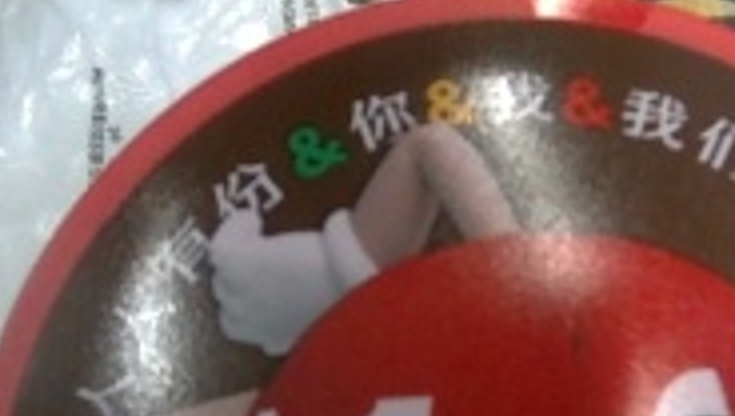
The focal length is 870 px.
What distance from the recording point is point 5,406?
6.2 cm

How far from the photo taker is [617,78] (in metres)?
0.065

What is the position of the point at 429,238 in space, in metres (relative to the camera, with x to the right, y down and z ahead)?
(0.005, 0.002, 0.064)

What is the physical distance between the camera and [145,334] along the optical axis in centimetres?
6.3

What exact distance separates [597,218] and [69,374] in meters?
0.040

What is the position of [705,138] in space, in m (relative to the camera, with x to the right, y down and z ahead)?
(0.025, -0.005, 0.064)

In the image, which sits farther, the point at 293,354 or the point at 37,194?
the point at 37,194

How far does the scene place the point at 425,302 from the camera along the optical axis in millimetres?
62

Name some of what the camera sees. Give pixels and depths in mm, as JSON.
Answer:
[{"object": "red-rimmed candy tub", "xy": [525, 402], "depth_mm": 61}]

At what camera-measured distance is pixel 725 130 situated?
0.064 m

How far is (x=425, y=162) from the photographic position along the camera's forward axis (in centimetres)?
6.5

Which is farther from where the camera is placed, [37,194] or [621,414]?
[37,194]

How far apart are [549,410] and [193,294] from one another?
27 millimetres

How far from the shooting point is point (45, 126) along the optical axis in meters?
0.198

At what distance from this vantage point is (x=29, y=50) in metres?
0.207

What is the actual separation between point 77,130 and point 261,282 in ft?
0.483

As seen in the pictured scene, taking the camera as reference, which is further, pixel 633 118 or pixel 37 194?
pixel 37 194
